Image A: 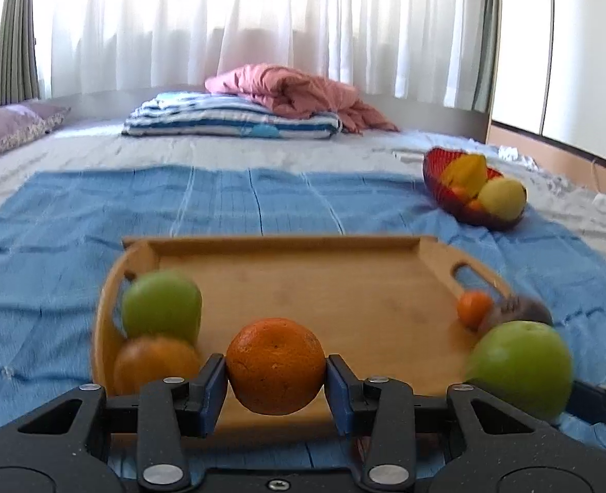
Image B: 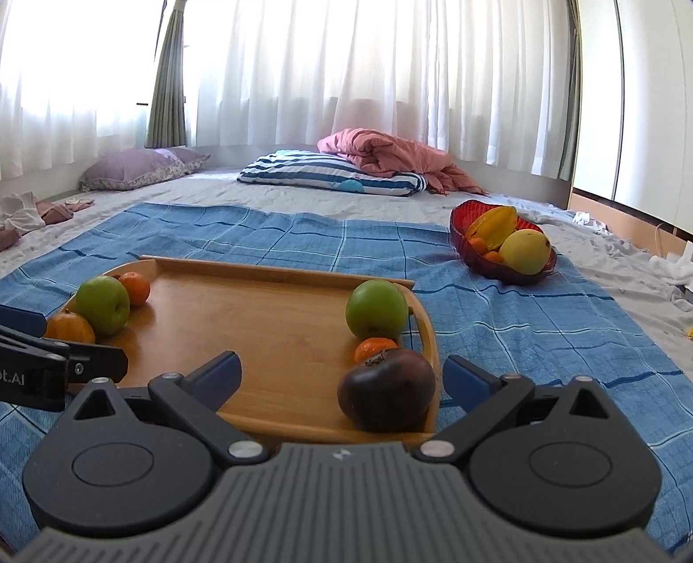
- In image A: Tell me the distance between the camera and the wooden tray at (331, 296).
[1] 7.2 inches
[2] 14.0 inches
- [2] 14.0 inches
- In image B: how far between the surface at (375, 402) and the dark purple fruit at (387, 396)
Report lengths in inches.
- 0.3 inches
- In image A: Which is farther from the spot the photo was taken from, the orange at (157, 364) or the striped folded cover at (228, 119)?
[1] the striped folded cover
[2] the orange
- [1] the striped folded cover
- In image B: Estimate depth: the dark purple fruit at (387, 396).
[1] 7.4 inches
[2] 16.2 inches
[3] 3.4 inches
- [1] 7.4 inches
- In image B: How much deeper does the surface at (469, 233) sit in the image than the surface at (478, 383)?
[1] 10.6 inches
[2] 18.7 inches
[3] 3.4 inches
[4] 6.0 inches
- [2] 18.7 inches
